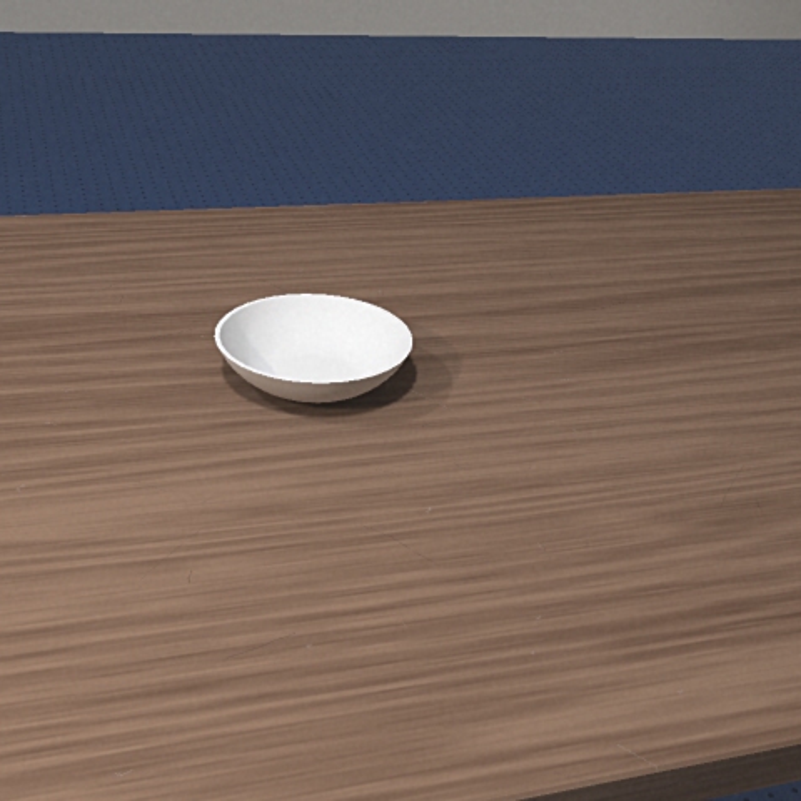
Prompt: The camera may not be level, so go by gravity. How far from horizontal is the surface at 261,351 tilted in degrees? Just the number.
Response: 35

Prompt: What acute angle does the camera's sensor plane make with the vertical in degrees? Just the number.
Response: 29

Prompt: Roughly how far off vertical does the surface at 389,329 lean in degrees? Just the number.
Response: 31

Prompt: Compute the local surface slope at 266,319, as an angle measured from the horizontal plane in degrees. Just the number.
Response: 55

